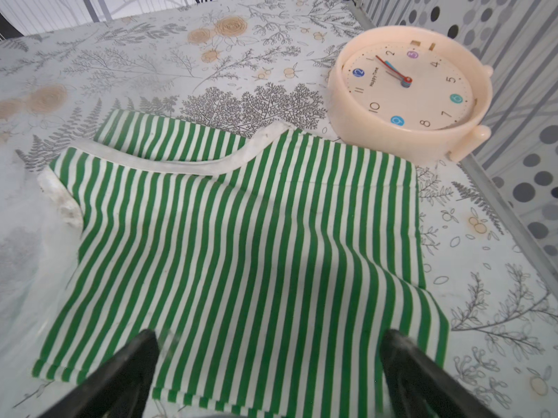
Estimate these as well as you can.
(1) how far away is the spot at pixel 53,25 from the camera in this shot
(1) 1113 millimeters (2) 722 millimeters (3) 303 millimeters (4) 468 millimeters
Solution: 3
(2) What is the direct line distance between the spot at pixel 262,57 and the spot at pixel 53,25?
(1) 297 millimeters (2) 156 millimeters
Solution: 1
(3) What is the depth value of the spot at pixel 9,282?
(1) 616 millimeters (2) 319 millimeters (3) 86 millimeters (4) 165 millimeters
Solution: 4
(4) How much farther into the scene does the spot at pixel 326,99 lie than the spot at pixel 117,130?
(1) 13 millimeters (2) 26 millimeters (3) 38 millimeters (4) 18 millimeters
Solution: 3
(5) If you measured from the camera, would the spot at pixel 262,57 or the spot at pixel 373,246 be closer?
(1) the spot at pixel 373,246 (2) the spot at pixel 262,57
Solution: 1
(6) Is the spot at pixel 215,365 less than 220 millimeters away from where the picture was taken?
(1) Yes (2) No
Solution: 1
